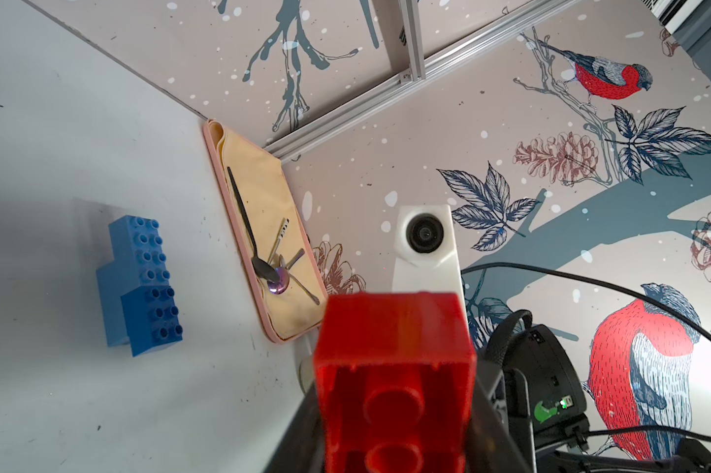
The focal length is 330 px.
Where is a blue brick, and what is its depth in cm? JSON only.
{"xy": [148, 306], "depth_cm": 27.5}
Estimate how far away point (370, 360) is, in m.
0.064
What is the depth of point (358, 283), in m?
0.739
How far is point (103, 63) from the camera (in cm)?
40.8
